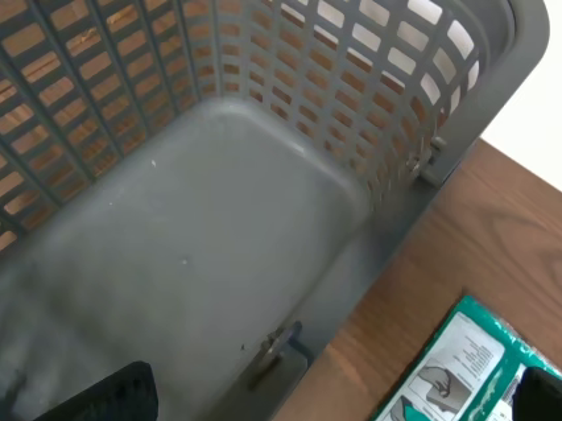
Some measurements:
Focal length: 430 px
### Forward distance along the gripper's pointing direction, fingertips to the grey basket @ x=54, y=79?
264 mm

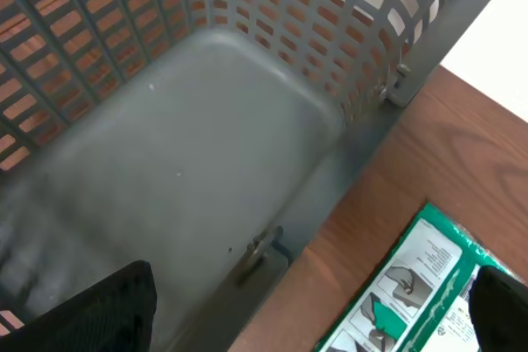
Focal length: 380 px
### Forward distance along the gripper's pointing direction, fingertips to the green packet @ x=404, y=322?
206 mm

